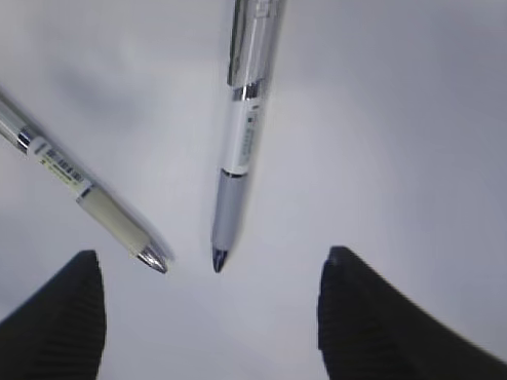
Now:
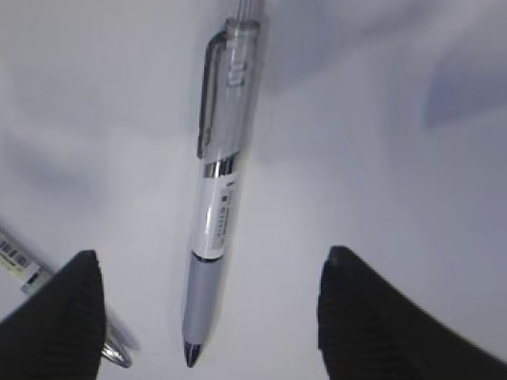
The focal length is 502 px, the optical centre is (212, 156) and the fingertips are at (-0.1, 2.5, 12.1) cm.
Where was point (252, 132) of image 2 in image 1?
[276, 60]
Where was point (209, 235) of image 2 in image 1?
[236, 153]
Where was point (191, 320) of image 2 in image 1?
[219, 229]
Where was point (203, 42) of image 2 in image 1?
out of view
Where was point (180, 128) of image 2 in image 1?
[213, 58]
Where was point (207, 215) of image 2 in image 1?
[234, 134]
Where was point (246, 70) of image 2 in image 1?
[272, 3]
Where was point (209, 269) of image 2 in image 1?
[236, 184]
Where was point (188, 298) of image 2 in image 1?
[217, 208]
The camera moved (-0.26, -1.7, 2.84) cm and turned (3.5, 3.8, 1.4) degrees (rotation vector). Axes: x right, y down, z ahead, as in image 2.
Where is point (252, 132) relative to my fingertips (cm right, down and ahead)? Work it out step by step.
Match in image 1: (276, 60)
Lens distortion: small
Corrected for the turn = (276, 60) rotated by (-3.5, -3.8, -1.4) degrees = (240, 91)
Disparity in y = 91 − 132 = -41 px
Pixels from centre = 91 − 156 = -65 px
Depth = (focal length × move down − pixels from centre × move ahead) / disparity = (502 × (-1.7) − (-65) × 2.84) / (-41) = (-853.4 − (-184.6)) / (-41) = -668.8 / (-41) = 16.3 cm
Right of the camera = (x − centre x) × depth / focal length = (252 − 212) × 16.3 / 502 = 1.3 cm
Down from the camera = (y − centre y) × depth / focal length = (132 − 156) × 16.3 / 502 = -0.8 cm
From the fingertips = (right, down, depth) − fingertips = (1.3, -0.8, 16.3) − (-0.1, 2.5, 12.1) = (1.4, -3.3, 4.2) cm
Would closing now pinch that exact spot? no
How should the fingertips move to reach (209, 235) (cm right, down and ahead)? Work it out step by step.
Match in image 1: (236, 153)
Lens distortion: small
Corrected for the turn = (236, 153) rotated by (-3.5, -3.8, -1.4) degrees = (203, 184)
Disparity in y = 184 − 235 = -51 px
Pixels from centre = 184 − 156 = 28 px
Depth = (focal length × move down − pixels from centre × move ahead) / disparity = (502 × (-1.7) − 28 × 2.84) / (-51) = (-853.4 − 79.52) / (-51) = -932.92 / (-51) = 18.3 cm
Right of the camera = (x − centre x) × depth / focal length = (209 − 212) × 18.3 / 502 = -0.1 cm
Down from the camera = (y − centre y) × depth / focal length = (235 − 156) × 18.3 / 502 = 2.9 cm
From the fingertips = (right, down, depth) − fingertips = (-0.1, 2.9, 18.3) − (-0.1, 2.5, 12.1) = (0.0, 0.4, 6.2) cm
Would closing now pinch that exact spot? no
